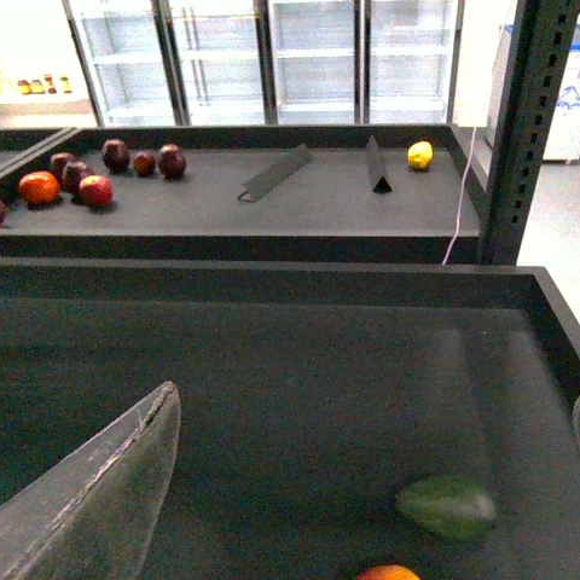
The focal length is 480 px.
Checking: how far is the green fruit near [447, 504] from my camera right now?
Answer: approx. 458 mm
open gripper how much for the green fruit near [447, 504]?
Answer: approx. 58 mm
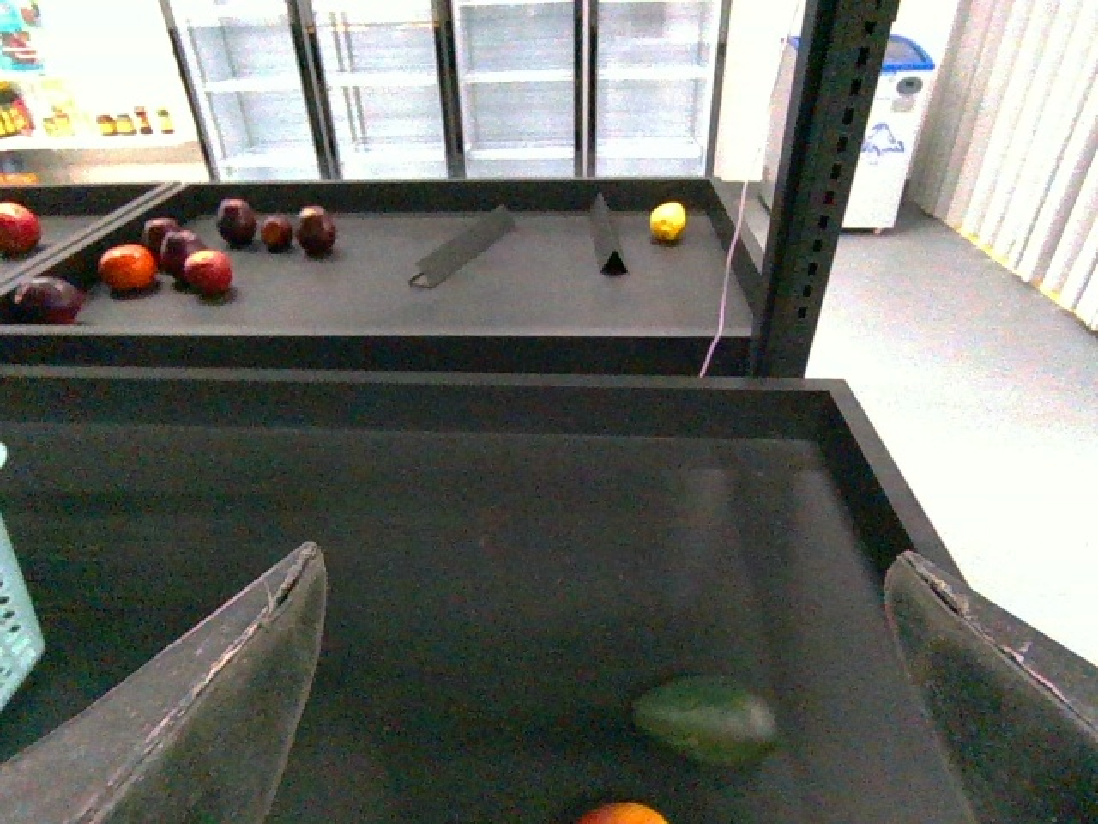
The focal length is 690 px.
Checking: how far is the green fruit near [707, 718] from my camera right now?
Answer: approx. 458 mm
